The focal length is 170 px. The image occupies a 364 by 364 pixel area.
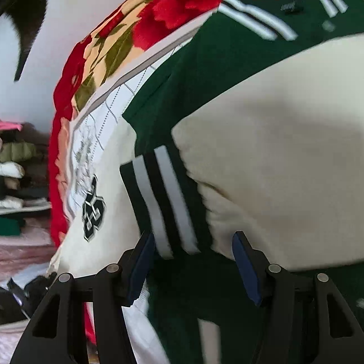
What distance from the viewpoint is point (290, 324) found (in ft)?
0.11

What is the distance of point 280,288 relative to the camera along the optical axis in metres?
0.05

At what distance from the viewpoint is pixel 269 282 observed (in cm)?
6.3

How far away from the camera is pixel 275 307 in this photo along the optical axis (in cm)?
4.5
